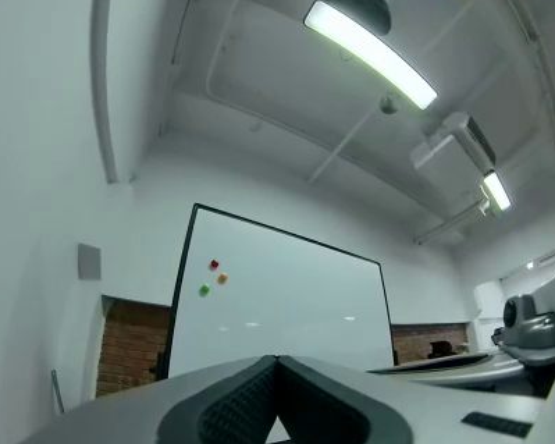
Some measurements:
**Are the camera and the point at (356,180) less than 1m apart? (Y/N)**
N

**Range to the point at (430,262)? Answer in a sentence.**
The camera sees the point at (430,262) at a depth of 3.16m.

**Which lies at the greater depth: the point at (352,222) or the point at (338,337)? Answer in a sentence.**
In this photo, of the point at (352,222) and the point at (338,337), the more distant one is the point at (352,222).

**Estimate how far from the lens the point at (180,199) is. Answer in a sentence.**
The point at (180,199) has a depth from the camera of 1.59m.

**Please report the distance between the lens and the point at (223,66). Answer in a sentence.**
The photo places the point at (223,66) at a depth of 1.68m.

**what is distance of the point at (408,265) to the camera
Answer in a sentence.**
The point at (408,265) is at a depth of 2.70m.

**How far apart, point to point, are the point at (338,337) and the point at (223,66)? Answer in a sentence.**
In the real scene, the point at (338,337) and the point at (223,66) are separated by 2.24m, point to point.

